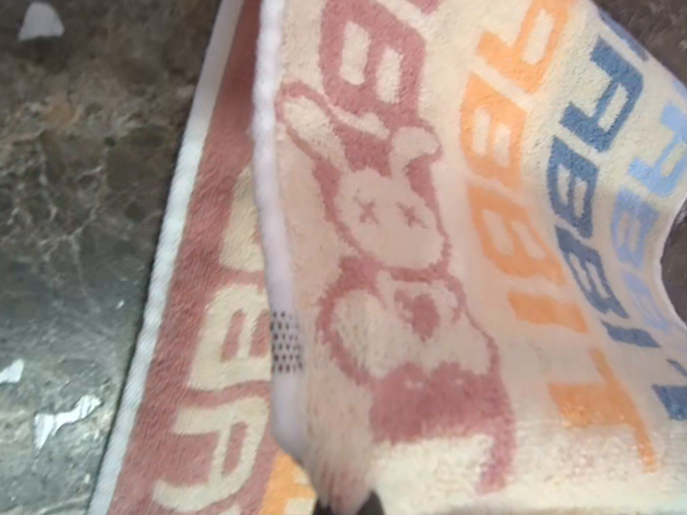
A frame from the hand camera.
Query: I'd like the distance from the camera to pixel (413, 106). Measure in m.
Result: 0.164 m
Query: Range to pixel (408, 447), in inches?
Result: 3.9 in
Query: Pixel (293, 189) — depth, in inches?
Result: 4.5 in
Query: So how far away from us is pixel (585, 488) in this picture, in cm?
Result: 14.2 cm
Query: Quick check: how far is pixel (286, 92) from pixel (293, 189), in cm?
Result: 3.0 cm
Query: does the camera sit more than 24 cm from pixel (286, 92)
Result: no
